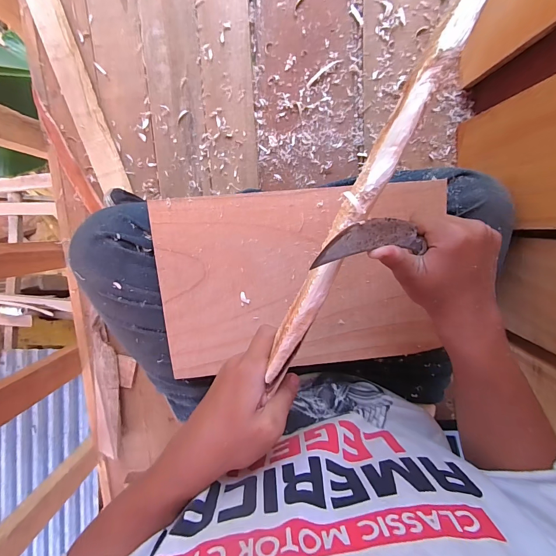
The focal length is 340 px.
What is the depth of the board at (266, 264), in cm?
38.4
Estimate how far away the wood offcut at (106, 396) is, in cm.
64.2
